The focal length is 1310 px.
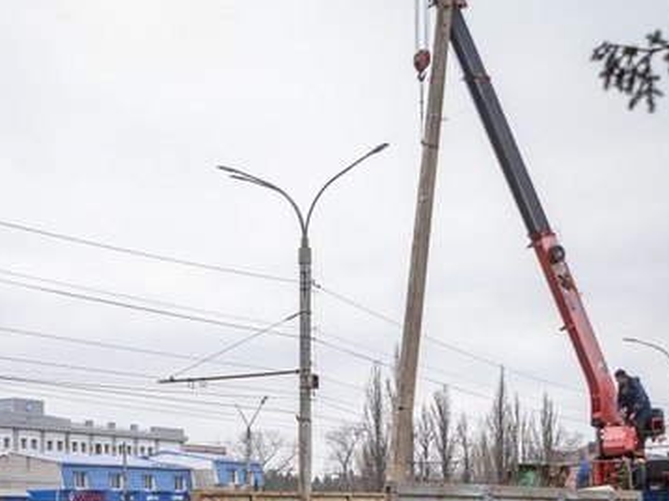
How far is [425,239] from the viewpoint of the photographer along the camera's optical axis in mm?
15897

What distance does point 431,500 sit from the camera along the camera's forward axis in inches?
557

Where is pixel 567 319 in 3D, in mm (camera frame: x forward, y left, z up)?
(22583, -3928, -1183)

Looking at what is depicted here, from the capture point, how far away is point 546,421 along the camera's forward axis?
7095 centimetres

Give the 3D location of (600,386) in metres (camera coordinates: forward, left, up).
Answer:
(22.70, -4.53, -2.33)

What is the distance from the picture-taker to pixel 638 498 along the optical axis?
2126 cm

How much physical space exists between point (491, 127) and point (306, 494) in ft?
24.6

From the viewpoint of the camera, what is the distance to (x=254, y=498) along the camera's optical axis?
15404 mm

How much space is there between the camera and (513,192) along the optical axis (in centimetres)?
2189

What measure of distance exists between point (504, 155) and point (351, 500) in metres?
7.44

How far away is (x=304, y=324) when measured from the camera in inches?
975

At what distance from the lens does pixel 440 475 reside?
68987mm

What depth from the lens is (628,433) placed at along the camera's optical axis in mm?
22744

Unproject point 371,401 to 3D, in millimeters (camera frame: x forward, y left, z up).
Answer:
(58552, -1659, -6756)
